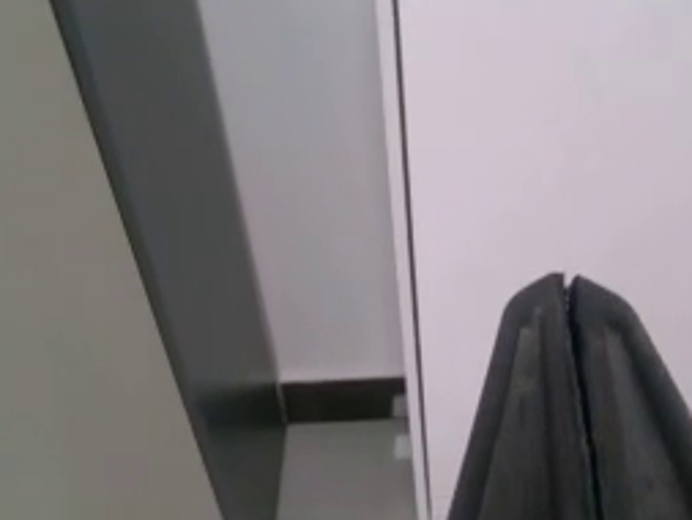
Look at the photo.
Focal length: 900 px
whether pixel (61, 395) is farther from the viewer than pixel (324, 97)
No
Straight-line distance, pixel (356, 143) to pixel (168, 269) (mm)?
Best guess: 252 mm.
i need the depth for pixel (64, 108)
[mm]
Estimated at 543 mm.
Is pixel (23, 239) nearer the camera than pixel (329, 477) is?
Yes
Straight-line distance, pixel (324, 97) to pixel (23, 239) (mm)?
That's roughly 299 mm.
From the camera, how far is pixel (356, 143) (mm)?
It's about 828 mm away.
